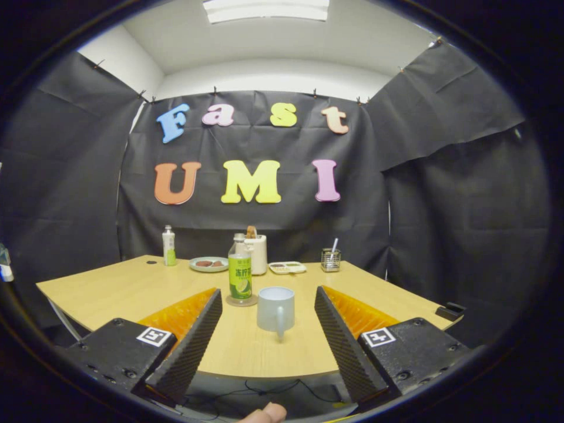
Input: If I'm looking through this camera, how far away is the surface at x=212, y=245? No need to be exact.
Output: 995 mm
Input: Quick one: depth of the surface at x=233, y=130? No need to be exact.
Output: 1108 mm
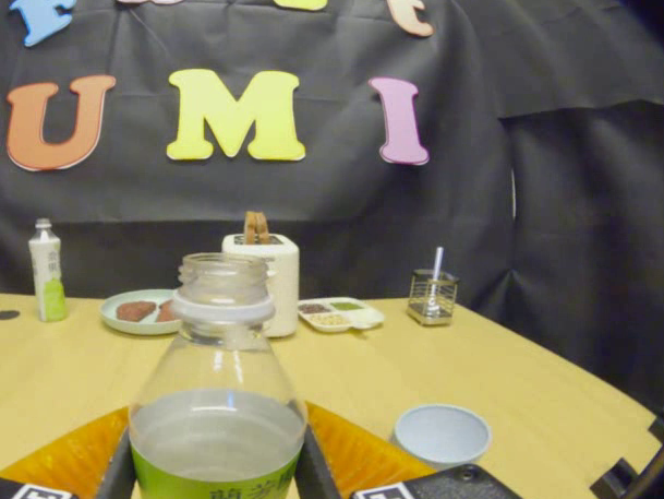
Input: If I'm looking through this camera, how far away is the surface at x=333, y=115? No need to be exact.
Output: 872 mm
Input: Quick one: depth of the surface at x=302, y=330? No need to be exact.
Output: 598 mm
